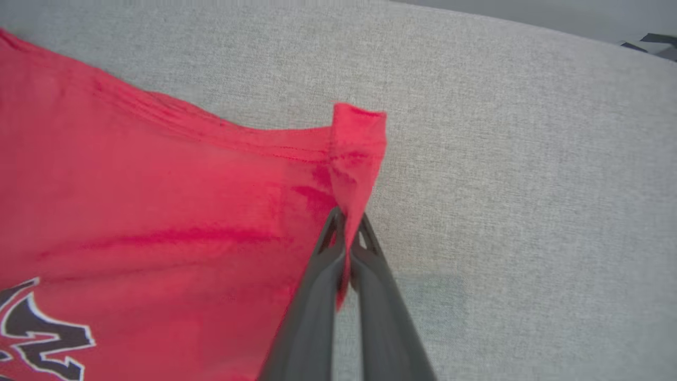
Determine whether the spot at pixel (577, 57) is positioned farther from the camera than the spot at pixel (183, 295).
Yes.
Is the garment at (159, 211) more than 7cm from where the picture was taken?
Yes.
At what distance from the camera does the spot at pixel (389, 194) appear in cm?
Looks like 16.4cm.
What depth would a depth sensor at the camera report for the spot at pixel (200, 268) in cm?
The spot at pixel (200, 268) sits about 15.0cm away.
